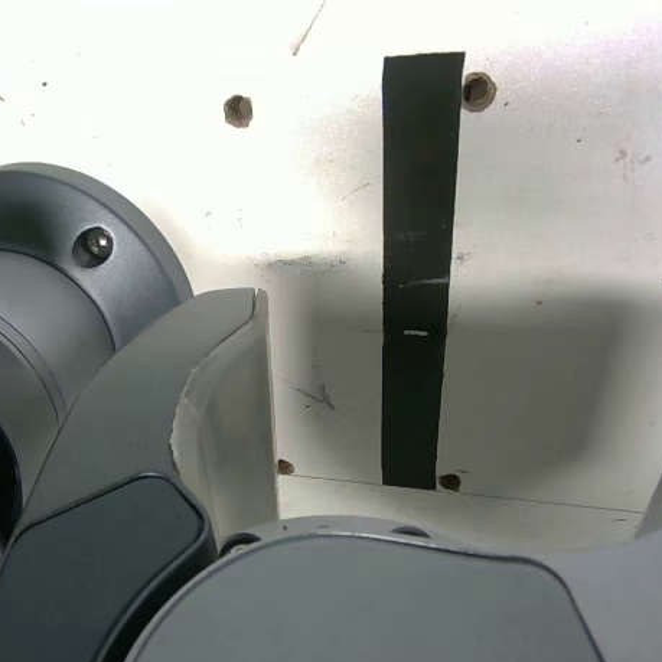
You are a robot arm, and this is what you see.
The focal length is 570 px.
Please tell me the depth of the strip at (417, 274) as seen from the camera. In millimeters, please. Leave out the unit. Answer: 172
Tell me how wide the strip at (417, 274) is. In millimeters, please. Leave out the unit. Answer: 20
